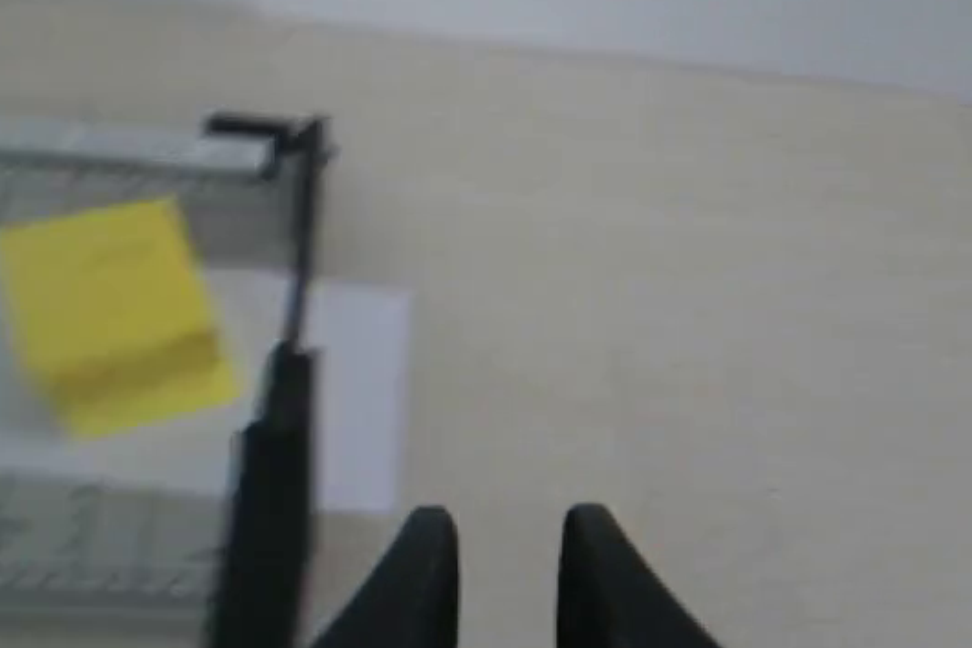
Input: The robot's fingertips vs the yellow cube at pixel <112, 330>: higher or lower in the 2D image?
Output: lower
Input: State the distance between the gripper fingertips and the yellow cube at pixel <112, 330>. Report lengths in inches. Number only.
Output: 8.9
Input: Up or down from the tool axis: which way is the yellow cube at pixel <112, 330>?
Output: down
